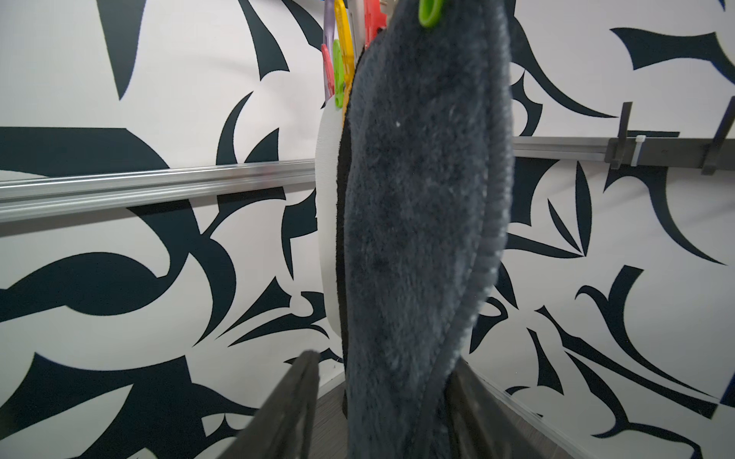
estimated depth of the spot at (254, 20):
32.3 centimeters.
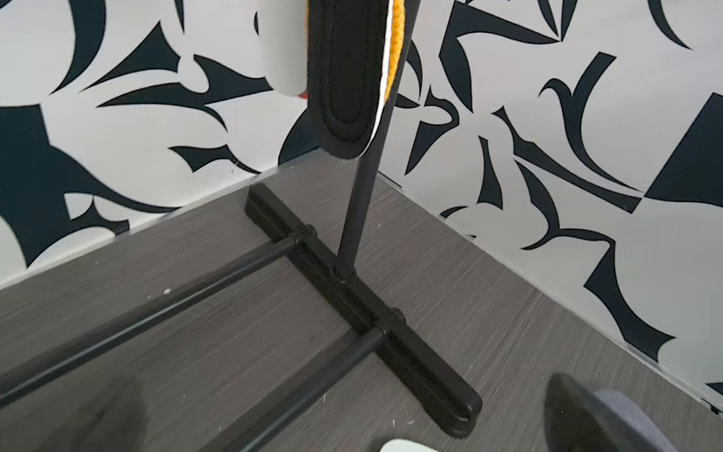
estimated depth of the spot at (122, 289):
46.7 centimeters.
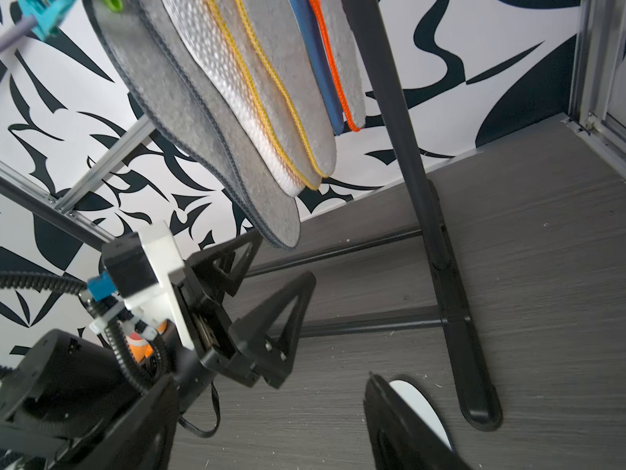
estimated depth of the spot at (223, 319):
22.1 centimeters.
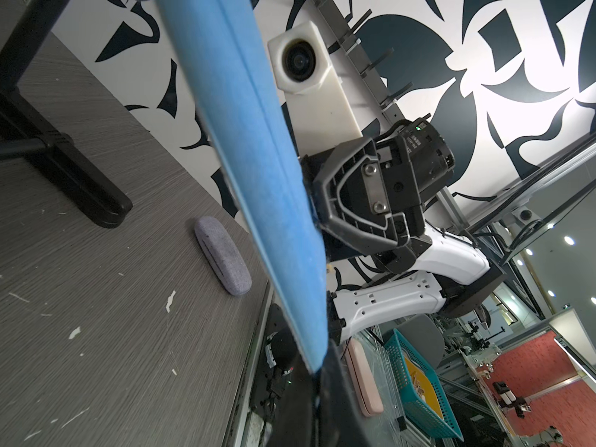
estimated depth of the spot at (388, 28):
50.4 centimeters.
